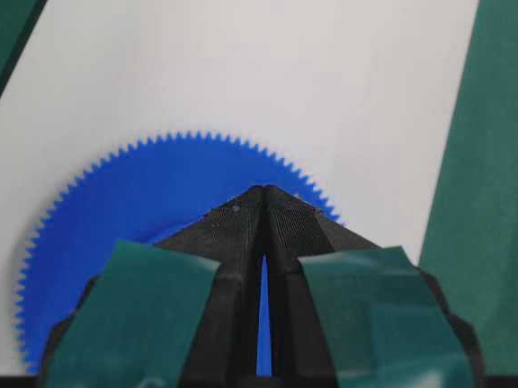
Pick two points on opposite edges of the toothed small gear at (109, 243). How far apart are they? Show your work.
Physical size ≈ 13.3 cm
Endpoints: (17, 291), (277, 158)
Size in the image = √((277 − 17)² + (291 − 158)²) = 292 px
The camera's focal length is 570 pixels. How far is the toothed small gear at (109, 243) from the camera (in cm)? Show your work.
Distance from the camera = focal length × physical size ÷ size in the image = 570 × 13.3 ÷ 292 = 26.0 cm
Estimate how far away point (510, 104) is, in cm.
29.5
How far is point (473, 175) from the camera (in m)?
0.288
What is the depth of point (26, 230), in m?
0.261
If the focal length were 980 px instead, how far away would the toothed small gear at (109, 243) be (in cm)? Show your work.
Distance from the camera = focal length × physical size ÷ size in the image = 980 × 13.3 ÷ 292 = 44.6 cm
